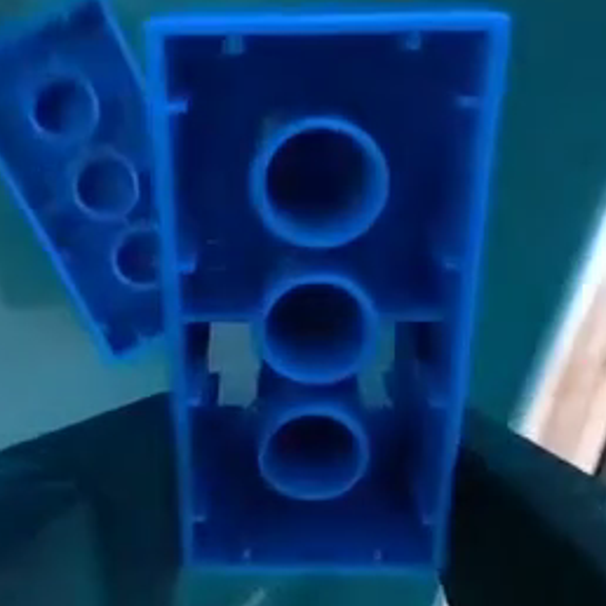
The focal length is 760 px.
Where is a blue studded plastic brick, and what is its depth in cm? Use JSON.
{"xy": [322, 113], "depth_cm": 7.9}
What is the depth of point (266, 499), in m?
0.10
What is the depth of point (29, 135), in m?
0.11
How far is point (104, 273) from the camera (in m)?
0.13
